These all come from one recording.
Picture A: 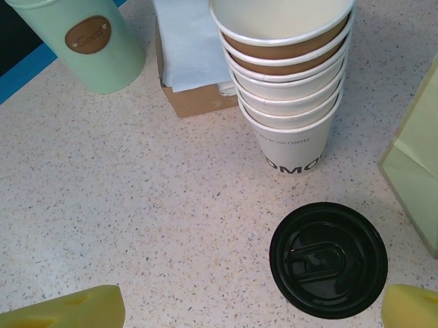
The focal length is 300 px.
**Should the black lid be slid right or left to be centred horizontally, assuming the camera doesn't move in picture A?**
left

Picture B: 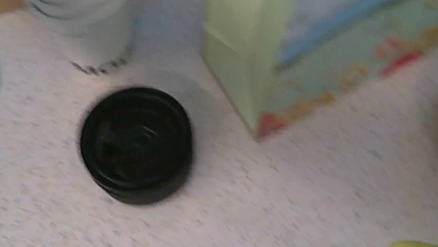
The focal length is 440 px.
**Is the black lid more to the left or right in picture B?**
left

